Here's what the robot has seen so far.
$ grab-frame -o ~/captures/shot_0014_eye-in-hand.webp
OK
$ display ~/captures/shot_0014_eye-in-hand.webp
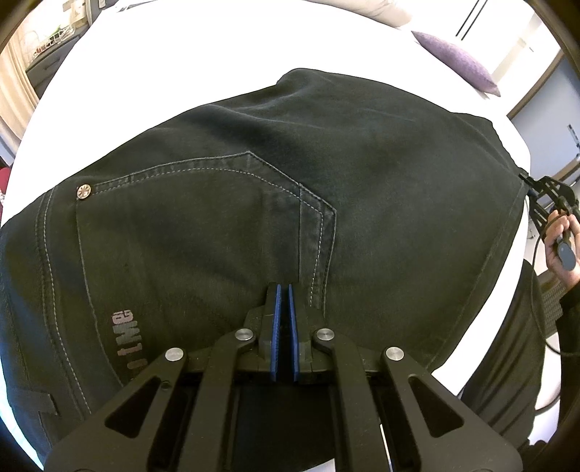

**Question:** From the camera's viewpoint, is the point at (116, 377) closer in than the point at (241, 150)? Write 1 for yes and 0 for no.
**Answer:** 1

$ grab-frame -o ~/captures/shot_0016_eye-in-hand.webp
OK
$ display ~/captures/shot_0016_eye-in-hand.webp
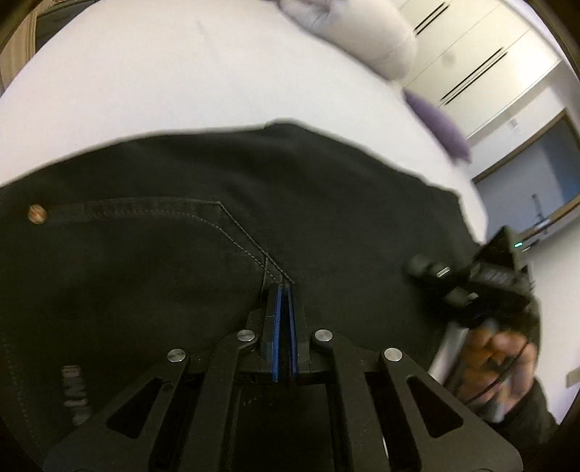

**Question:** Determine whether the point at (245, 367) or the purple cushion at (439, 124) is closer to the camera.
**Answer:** The point at (245, 367)

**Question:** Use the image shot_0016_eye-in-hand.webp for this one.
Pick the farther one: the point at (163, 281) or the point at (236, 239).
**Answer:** The point at (236, 239)

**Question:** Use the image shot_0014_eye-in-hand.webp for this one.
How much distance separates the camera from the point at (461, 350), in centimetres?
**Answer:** Approximately 11.9cm

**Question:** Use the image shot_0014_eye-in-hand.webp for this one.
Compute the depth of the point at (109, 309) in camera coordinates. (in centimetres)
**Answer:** Approximately 8.0cm

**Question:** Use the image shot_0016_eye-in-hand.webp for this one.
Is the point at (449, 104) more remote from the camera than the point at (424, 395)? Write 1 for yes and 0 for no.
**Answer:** 1

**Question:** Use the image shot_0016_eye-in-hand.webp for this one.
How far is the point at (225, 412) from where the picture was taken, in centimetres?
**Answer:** Approximately 4.3cm

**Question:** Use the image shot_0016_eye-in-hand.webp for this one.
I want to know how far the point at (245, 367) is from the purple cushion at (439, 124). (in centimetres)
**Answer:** Approximately 117.4cm

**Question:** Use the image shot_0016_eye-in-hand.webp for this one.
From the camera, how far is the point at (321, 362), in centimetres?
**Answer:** Approximately 6.7cm

